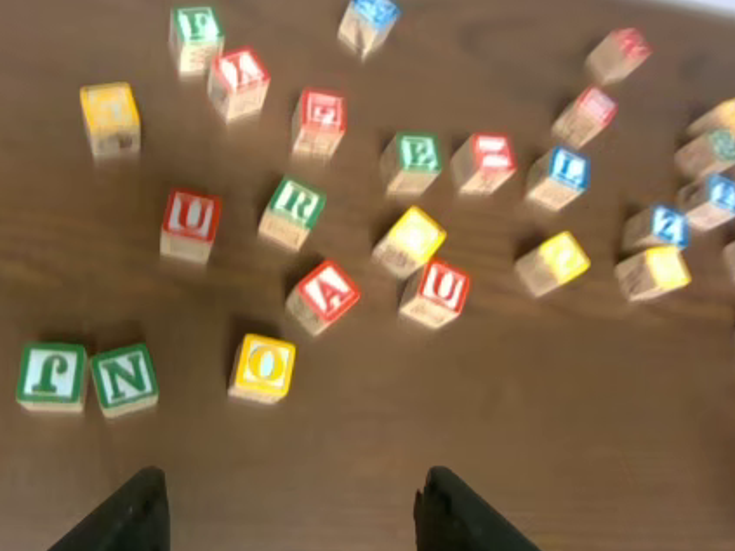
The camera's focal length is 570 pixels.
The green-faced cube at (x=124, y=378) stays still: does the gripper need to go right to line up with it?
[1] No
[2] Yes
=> [1]
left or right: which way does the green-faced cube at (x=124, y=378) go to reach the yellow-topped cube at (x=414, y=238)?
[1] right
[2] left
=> [1]
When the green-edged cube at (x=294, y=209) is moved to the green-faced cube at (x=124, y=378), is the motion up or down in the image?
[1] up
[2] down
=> [2]
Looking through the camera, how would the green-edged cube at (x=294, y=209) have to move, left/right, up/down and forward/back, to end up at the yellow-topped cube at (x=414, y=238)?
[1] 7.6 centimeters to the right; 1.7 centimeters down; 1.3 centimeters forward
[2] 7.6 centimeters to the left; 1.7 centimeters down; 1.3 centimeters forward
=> [1]
